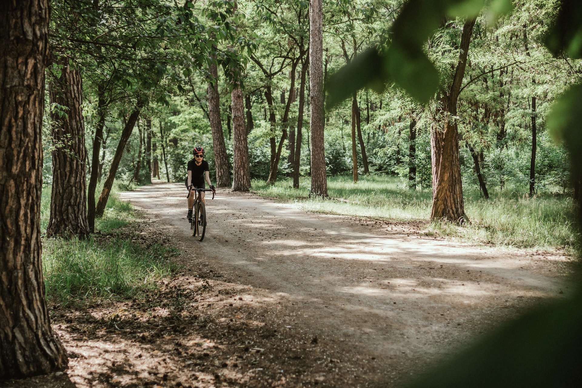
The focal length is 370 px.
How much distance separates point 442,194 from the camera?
10.1 metres

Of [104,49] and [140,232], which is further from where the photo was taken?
[140,232]

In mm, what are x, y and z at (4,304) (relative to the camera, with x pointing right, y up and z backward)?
(-2570, -989, -3334)

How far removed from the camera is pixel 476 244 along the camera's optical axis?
8227 millimetres

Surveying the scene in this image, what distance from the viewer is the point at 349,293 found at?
5.43 meters

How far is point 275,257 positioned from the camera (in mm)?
7574

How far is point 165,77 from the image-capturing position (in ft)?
28.9

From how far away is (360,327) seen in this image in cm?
432

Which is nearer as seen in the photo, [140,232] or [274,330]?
[274,330]

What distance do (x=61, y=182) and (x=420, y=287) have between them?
24.8 feet

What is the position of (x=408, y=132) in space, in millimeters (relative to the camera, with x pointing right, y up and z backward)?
(4702, 2457, -14867)

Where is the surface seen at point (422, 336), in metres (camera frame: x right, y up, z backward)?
(1.45, -1.57, -4.09)

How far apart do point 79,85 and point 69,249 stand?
3.44 m

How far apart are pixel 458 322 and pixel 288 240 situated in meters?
5.21

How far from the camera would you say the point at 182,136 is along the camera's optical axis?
31625 mm

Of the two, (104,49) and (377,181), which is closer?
(104,49)

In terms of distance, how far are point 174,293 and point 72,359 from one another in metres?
1.97

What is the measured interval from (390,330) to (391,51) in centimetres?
414

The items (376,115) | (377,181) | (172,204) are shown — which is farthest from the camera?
(377,181)

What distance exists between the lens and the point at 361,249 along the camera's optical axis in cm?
789

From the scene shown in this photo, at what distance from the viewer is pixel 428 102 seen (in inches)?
28.4

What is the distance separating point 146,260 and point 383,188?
15050mm

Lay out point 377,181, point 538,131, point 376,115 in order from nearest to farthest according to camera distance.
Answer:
1. point 538,131
2. point 376,115
3. point 377,181
